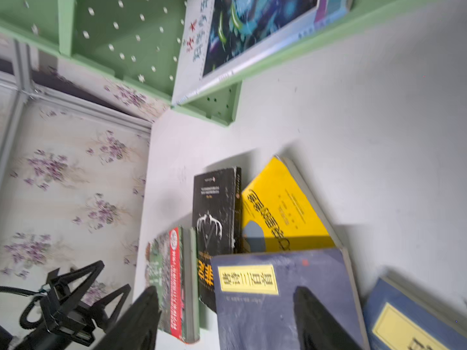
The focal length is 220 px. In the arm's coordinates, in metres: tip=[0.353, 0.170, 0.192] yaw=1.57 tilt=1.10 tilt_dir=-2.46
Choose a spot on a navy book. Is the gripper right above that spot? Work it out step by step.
Navy book: at (414, 341)
Spot straight below the gripper: (377, 272)
Offset right in the picture ≈ 0.021 m
Offset up in the picture ≈ -0.045 m
Picture right, in the arm's axes = (cos(yaw), sin(yaw)) = (cos(1.57), sin(1.57)) = (0.001, 1.000)
Picture up, in the arm's axes = (-sin(yaw), cos(yaw)) = (-1.000, 0.001)
Move = offset right × picture right + offset up × picture up = 0.021 × (0.001, 1.000) + (-0.045) × (-1.000, 0.001) = (0.045, 0.021) m
Target = tip + move = (0.353, 0.170) + (0.045, 0.021) = (0.398, 0.191) m
Distance to move = √(0.045² + 0.021²) = 0.050 m
Lined up (within 0.02 m)? 0.050 ≥ 0.02, so no
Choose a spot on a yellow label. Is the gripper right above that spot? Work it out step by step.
Yellow label: at (253, 279)
Spot straight below the gripper: (377, 272)
Offset right in the picture ≈ -0.126 m
Offset up in the picture ≈ -0.016 m
Picture right, in the arm's axes = (cos(yaw), sin(yaw)) = (cos(1.57), sin(1.57)) = (0.001, 1.000)
Picture up, in the arm's axes = (-sin(yaw), cos(yaw)) = (-1.000, 0.001)
Move = offset right × picture right + offset up × picture up = -0.126 × (0.001, 1.000) + (-0.016) × (-1.000, 0.001) = (0.016, -0.126) m
Target = tip + move = (0.353, 0.170) + (0.016, -0.126) = (0.369, 0.044) m
Distance to move = √(0.016² + (-0.126)²) = 0.127 m
Lined up (within 0.02 m)? 0.127 ≥ 0.02, so no
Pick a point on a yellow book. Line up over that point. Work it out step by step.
Yellow book: at (285, 222)
Spot straight below the gripper: (377, 272)
Offset right in the picture ≈ -0.087 m
Offset up in the picture ≈ 0.048 m
Picture right, in the arm's axes = (cos(yaw), sin(yaw)) = (cos(1.57), sin(1.57)) = (0.001, 1.000)
Picture up, in the arm's axes = (-sin(yaw), cos(yaw)) = (-1.000, 0.001)
Move = offset right × picture right + offset up × picture up = -0.087 × (0.001, 1.000) + 0.048 × (-1.000, 0.001) = (-0.048, -0.087) m
Target = tip + move = (0.353, 0.170) + (-0.048, -0.087) = (0.305, 0.083) m
Distance to move = √((-0.048)² + (-0.087)²) = 0.099 m
Lined up before the move (within 0.02 m)? 0.099 ≥ 0.02, so no
